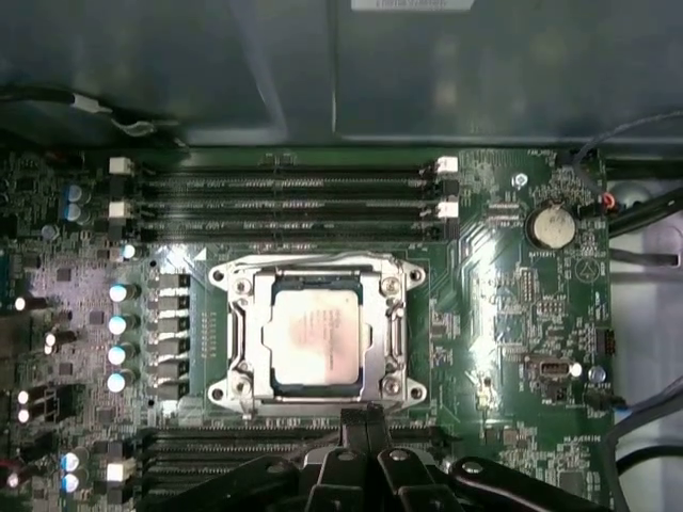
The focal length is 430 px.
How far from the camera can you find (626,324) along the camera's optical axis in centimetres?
21.8

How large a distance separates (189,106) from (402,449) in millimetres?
147

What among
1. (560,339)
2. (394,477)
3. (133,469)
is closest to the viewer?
(394,477)

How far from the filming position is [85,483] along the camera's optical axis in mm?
196

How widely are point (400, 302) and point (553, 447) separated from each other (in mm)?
102

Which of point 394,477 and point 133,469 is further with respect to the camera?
point 133,469

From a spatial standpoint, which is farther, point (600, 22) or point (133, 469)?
point (133, 469)

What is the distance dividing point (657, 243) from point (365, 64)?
0.193 meters

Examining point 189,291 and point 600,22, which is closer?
point 600,22

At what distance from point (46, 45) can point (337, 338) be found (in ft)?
0.489

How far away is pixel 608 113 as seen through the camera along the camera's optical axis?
17.2 cm

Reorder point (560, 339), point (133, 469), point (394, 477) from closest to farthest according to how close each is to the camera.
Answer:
point (394, 477), point (133, 469), point (560, 339)

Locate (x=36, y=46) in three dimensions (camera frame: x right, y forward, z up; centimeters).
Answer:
(-9.1, 12.6, 6.4)

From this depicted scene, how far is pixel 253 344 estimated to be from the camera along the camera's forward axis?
195 mm

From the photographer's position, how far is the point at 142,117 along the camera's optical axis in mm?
181

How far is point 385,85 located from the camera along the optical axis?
0.148 meters

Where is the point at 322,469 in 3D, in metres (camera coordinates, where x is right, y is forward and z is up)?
(-0.004, 0.102, -0.051)

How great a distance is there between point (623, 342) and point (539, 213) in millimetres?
85

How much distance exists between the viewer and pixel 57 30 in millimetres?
118

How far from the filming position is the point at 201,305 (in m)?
0.201

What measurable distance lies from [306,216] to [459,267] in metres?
0.077

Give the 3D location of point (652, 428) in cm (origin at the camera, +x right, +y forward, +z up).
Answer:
(16.1, 21.6, -8.6)

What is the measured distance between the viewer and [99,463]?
0.647ft
